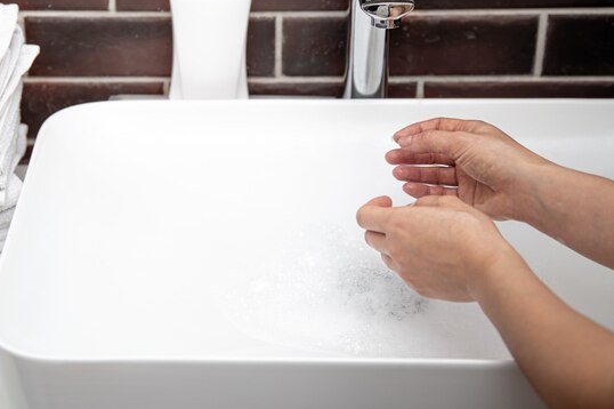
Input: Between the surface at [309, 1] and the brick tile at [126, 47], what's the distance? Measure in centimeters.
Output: 22.2 cm.
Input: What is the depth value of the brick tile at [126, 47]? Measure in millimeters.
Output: 1561 mm.
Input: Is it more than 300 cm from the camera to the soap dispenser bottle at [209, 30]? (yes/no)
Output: No.
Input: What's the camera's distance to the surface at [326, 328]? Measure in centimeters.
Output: 124.2 cm.
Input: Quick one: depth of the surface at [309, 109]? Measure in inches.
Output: 57.8 in.
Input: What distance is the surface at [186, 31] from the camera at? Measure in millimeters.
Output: 1478 mm.
